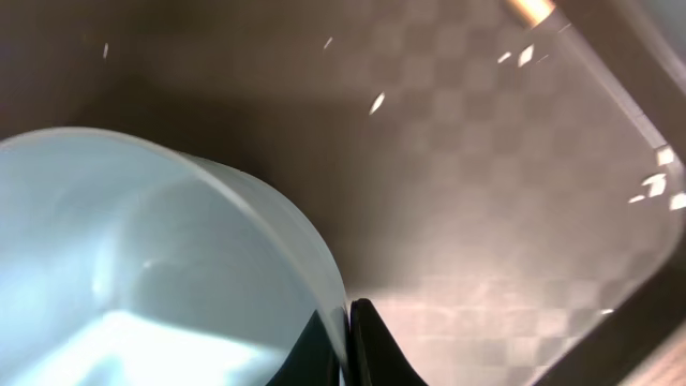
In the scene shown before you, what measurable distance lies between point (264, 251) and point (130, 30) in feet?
0.312

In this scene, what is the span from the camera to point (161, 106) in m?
0.129

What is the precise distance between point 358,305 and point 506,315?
0.086m

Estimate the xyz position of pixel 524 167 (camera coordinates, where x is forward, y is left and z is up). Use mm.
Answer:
(138, -71, 10)

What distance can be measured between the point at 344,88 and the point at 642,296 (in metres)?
0.150

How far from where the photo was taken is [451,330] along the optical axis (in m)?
0.141

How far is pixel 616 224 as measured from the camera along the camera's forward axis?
142 millimetres

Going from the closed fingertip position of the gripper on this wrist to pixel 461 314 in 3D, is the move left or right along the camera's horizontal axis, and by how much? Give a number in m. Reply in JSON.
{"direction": "right", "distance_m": 0.048}

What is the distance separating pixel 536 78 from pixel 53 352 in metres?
0.196

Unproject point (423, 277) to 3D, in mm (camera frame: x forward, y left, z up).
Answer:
(139, -31, -33)

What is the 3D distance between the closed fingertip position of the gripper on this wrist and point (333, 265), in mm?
43

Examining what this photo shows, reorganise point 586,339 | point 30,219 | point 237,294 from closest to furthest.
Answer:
point 30,219 → point 237,294 → point 586,339

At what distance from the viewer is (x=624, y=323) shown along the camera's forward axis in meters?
0.144

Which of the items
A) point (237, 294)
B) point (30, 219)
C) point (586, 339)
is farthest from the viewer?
point (586, 339)

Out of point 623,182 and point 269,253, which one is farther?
point 623,182

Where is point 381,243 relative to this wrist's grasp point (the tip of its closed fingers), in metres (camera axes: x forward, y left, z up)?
(0.042, -0.015, 0.014)

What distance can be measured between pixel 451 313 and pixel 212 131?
11.8cm

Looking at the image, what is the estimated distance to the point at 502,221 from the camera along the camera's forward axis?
5.48 inches

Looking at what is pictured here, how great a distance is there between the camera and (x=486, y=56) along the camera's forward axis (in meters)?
0.134

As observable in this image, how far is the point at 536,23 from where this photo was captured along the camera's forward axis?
13.4 centimetres

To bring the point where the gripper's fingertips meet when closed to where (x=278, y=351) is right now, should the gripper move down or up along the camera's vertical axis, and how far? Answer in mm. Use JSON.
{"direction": "down", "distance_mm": 21}

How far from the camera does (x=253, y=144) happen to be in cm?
13.2

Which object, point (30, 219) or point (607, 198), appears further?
point (607, 198)

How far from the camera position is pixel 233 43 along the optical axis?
12.9 centimetres

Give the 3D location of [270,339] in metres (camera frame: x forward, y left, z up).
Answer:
(0.121, 0.026, -0.051)

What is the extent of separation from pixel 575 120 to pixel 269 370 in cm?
15.0
